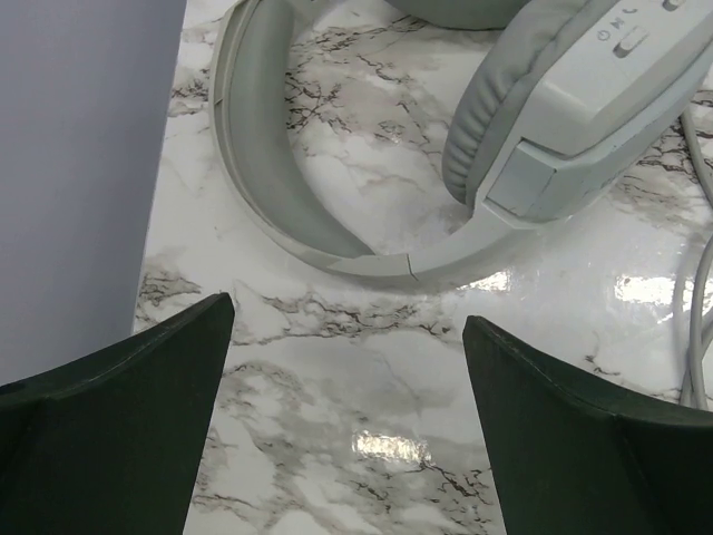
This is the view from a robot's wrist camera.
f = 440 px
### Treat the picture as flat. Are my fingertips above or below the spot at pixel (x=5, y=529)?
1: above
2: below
1

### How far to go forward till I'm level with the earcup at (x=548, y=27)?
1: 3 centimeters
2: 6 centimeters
2

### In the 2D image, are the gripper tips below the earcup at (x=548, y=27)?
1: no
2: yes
2

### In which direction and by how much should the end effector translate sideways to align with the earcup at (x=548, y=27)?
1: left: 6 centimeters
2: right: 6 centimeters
2

